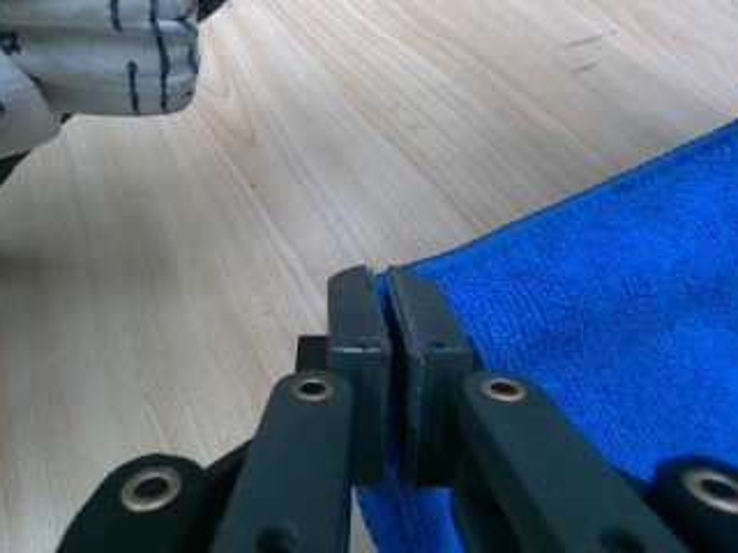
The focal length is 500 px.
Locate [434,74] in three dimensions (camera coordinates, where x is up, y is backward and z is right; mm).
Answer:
(105, -262, 34)

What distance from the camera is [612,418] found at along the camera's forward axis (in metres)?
0.15

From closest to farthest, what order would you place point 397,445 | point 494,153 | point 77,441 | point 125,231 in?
1. point 397,445
2. point 77,441
3. point 125,231
4. point 494,153

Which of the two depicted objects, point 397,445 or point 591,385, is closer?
point 397,445

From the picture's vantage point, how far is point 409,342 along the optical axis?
0.268 ft

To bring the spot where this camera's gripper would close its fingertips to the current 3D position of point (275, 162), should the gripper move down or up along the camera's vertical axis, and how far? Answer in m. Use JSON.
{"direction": "up", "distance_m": 0.058}

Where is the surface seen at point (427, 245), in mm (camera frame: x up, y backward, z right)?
(12, -196, 22)

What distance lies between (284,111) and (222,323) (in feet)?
0.39

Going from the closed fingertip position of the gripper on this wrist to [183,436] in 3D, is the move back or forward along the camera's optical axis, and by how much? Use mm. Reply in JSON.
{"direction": "forward", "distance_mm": 39}

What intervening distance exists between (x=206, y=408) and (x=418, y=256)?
0.09 metres

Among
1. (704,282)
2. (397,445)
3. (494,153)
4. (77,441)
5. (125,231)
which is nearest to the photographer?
(397,445)

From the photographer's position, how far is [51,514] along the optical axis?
0.450 feet

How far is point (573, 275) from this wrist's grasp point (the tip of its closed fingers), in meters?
0.07

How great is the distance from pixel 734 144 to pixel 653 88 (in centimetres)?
7.9

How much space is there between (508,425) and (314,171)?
17.4 cm

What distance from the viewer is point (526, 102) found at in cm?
24.8

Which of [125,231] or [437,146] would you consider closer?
[125,231]

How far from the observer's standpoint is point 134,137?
232mm

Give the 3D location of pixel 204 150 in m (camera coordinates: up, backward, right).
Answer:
(0.058, -0.227, -0.076)

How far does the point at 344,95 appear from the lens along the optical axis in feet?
0.82

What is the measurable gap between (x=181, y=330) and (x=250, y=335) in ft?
0.08

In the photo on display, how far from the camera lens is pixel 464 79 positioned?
0.26 m

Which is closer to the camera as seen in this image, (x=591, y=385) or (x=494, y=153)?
(x=591, y=385)

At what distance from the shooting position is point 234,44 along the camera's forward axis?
0.28m

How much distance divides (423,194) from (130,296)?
123 mm

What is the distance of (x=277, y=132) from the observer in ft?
0.77

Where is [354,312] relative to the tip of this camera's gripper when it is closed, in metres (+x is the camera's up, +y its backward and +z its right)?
(0.000, 0.025, -0.003)
